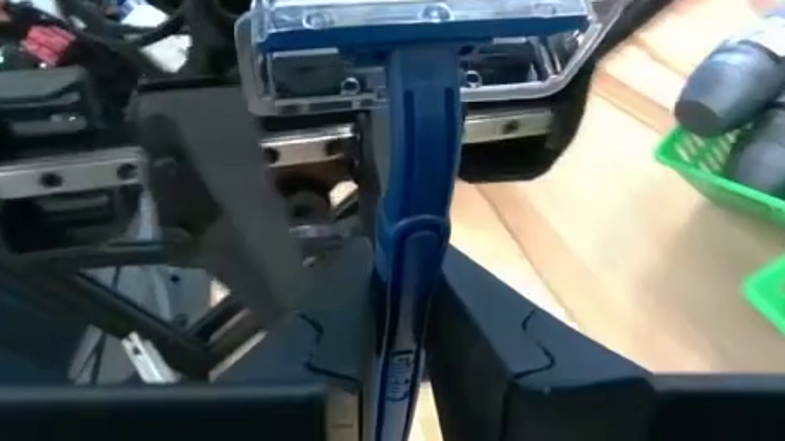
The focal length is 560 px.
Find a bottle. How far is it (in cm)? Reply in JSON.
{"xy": [739, 80], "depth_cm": 33.2}
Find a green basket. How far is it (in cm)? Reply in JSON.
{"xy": [696, 154], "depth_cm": 36.7}
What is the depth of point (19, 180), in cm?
15.3
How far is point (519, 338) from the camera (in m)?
0.07
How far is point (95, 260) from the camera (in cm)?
17.9
